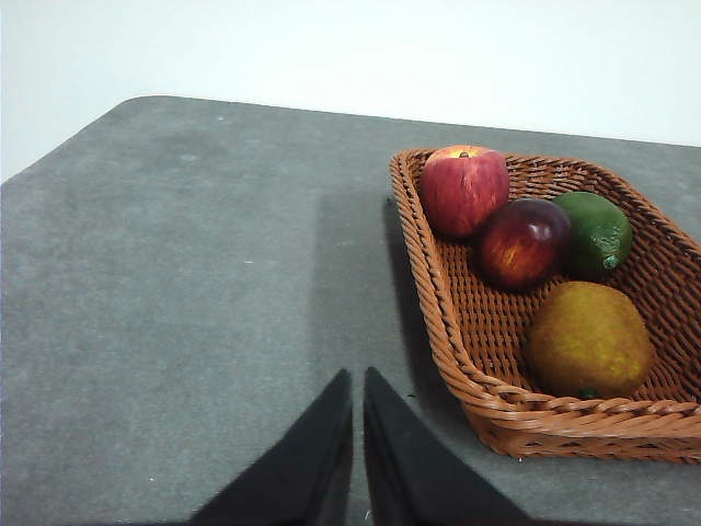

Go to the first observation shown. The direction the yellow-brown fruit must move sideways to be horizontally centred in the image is left.
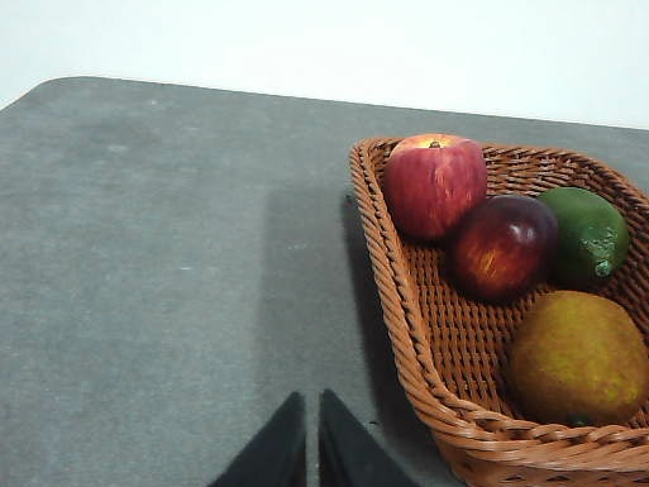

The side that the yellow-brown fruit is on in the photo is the right.
